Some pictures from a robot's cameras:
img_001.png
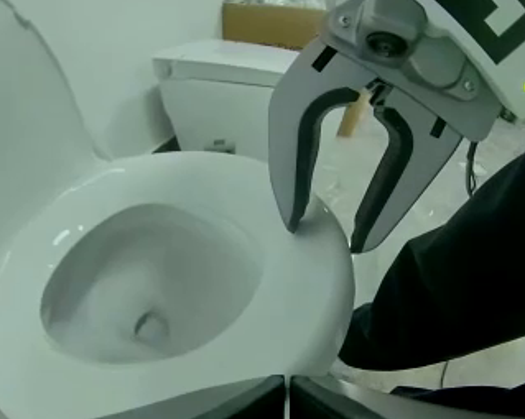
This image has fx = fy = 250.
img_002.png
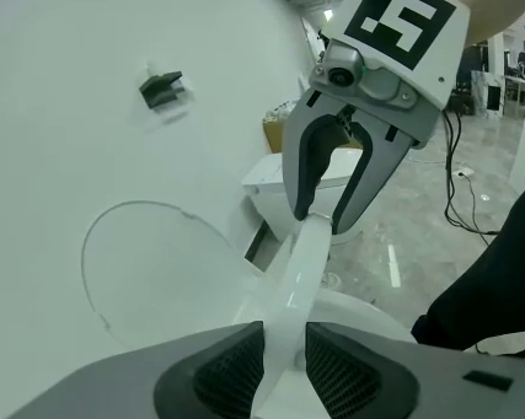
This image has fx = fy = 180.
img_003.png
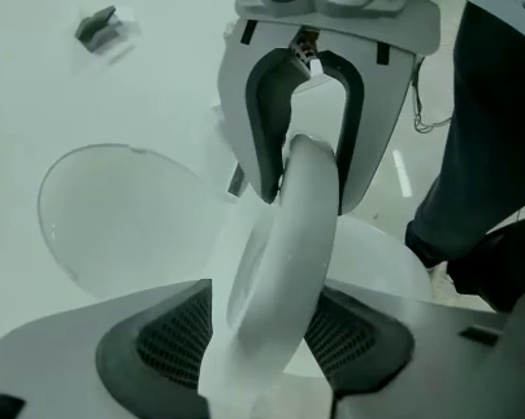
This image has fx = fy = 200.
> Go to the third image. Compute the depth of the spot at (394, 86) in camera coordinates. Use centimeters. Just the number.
6.9
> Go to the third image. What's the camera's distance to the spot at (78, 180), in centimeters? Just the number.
30.5
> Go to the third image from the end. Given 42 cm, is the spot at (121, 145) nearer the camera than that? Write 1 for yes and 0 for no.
0
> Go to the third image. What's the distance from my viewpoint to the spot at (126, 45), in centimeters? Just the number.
53.6
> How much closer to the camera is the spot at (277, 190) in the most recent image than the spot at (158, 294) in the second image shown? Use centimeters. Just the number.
25.2
